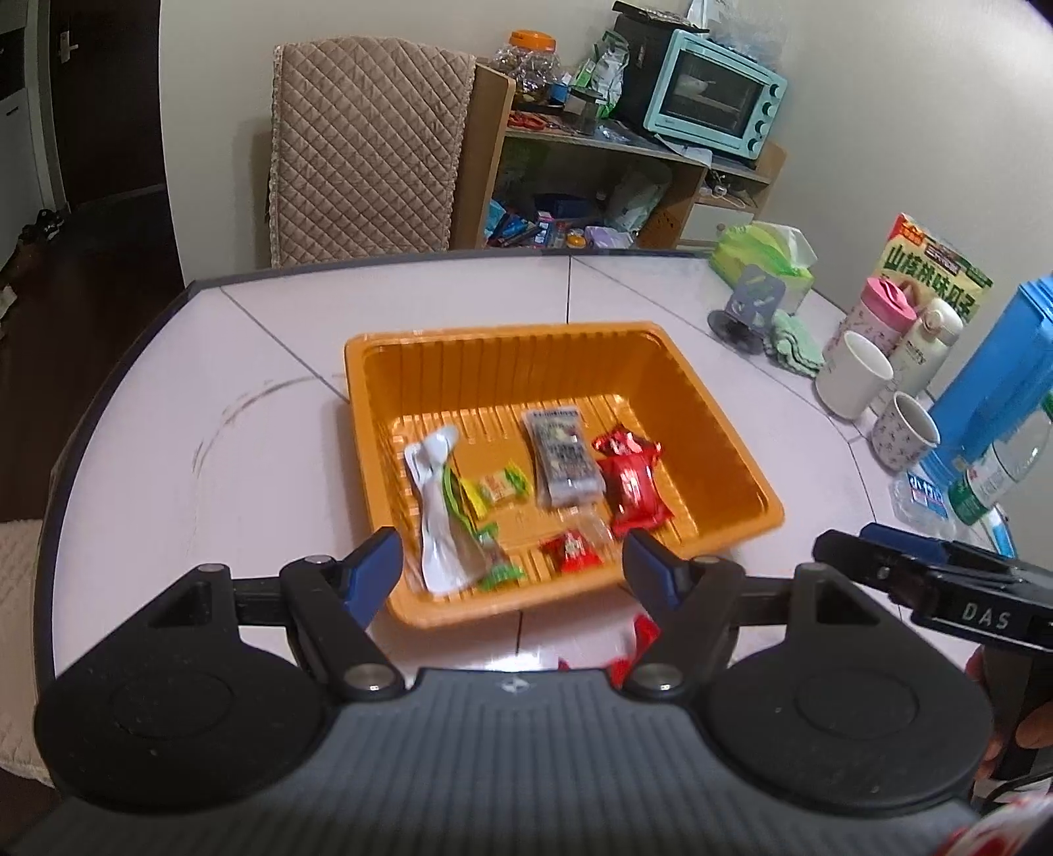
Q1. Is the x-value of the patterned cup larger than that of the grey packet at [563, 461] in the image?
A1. yes

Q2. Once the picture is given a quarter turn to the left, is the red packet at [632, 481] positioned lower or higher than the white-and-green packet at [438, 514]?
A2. higher

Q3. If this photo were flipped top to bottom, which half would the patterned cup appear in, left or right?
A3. right

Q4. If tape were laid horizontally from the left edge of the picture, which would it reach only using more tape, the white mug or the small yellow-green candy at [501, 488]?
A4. the white mug

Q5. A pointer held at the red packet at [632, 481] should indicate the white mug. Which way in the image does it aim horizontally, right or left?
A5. right

